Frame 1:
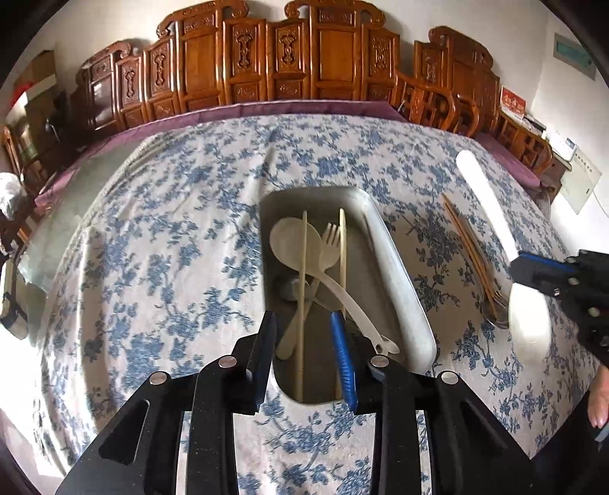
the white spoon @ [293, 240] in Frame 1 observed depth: 24.0 centimetres
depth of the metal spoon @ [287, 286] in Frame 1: 23.0 centimetres
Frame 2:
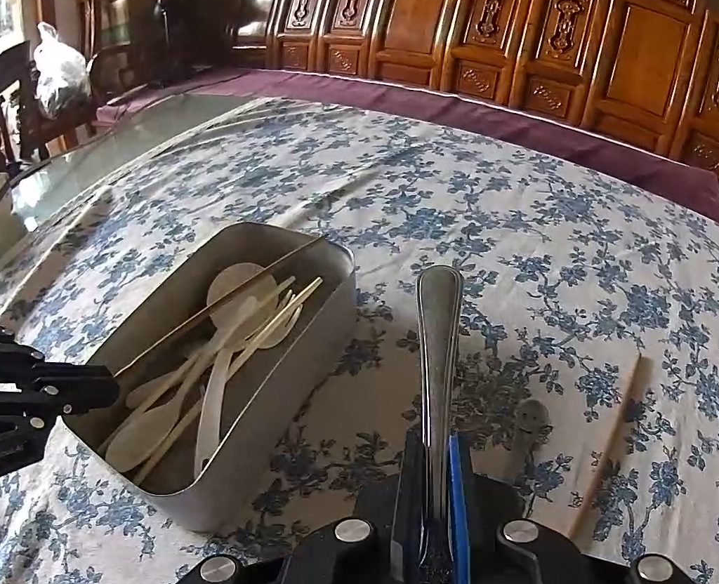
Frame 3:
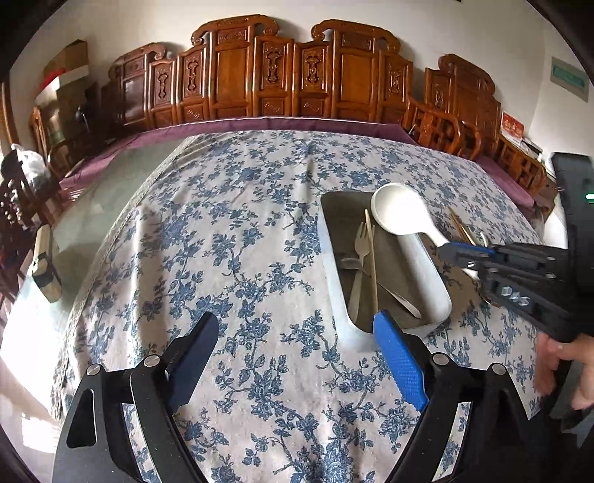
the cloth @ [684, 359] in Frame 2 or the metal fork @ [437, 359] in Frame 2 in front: the metal fork
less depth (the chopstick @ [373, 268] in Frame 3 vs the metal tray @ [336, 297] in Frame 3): the metal tray
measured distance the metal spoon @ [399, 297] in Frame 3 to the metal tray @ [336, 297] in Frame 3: 9.1 centimetres
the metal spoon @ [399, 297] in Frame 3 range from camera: 25.5 centimetres
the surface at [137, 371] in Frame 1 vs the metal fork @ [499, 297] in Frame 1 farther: the metal fork @ [499, 297] in Frame 1
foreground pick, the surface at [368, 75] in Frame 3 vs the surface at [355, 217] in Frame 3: the surface at [355, 217] in Frame 3
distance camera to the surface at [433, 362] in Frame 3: 6.9 centimetres
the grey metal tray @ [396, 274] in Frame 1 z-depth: 20.3 centimetres
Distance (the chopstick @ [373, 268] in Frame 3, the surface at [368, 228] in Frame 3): 6.1 centimetres
